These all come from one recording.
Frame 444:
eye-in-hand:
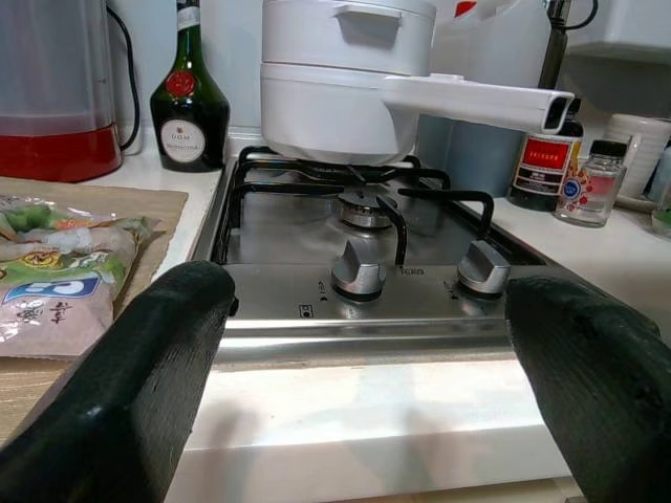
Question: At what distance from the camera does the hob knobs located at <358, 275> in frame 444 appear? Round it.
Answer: I'd say 23 centimetres.

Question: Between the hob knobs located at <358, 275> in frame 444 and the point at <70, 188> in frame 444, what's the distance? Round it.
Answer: Approximately 36 centimetres.

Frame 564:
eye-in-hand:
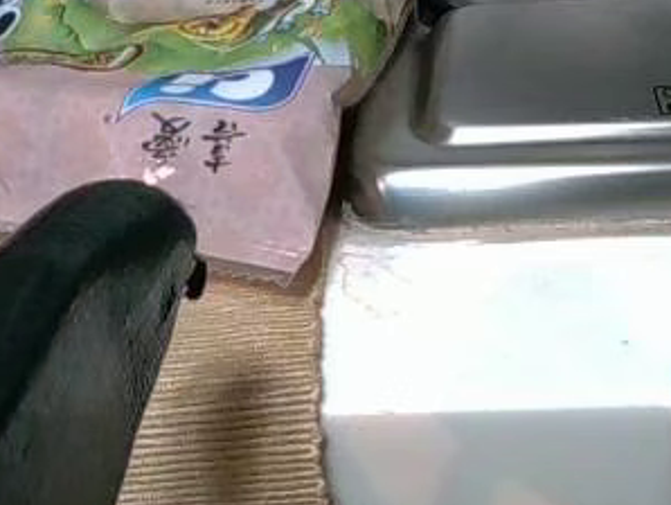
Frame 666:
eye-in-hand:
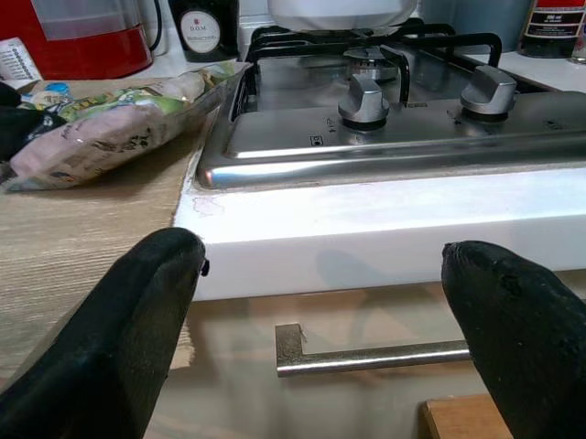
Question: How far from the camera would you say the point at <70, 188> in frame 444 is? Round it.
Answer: It's about 44 centimetres away.

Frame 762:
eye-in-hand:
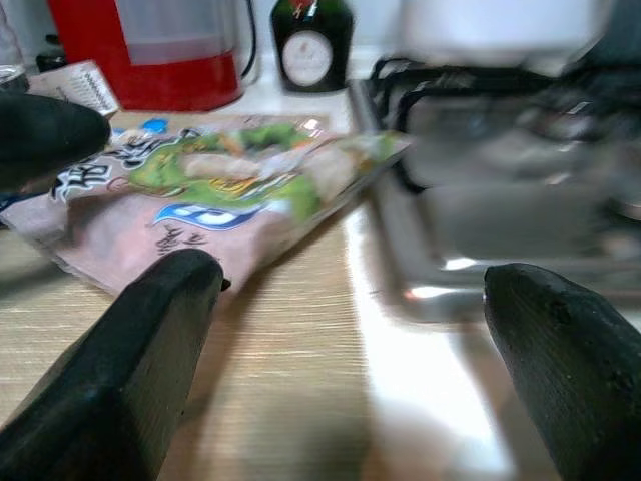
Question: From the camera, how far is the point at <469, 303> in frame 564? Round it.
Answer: That's 16 centimetres.

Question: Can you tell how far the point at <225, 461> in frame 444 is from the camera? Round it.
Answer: Estimated at 16 centimetres.

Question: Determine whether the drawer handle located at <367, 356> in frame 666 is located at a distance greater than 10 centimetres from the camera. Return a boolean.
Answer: True

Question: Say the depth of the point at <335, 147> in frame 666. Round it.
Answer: It's 21 centimetres away.

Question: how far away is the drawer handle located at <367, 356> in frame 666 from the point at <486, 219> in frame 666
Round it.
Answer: 10 centimetres

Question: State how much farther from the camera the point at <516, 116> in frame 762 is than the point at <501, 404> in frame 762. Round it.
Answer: It's 18 centimetres farther away.

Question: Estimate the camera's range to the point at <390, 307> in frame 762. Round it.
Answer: Depth: 13 centimetres.

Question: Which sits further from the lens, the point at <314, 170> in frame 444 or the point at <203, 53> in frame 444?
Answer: The point at <203, 53> in frame 444 is further.

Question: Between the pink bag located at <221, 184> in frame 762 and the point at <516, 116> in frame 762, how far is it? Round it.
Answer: Straight line: 23 centimetres.

